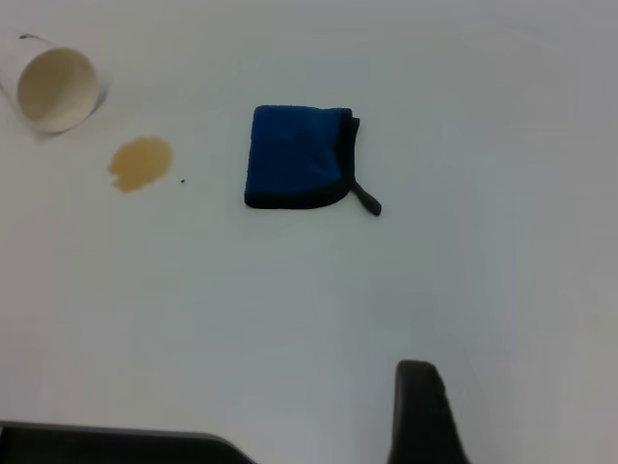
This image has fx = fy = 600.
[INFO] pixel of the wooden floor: not found
[INFO] pixel of the rag: (297,157)
[INFO] the spot at (102,120) distance from viewpoint: 640 millimetres
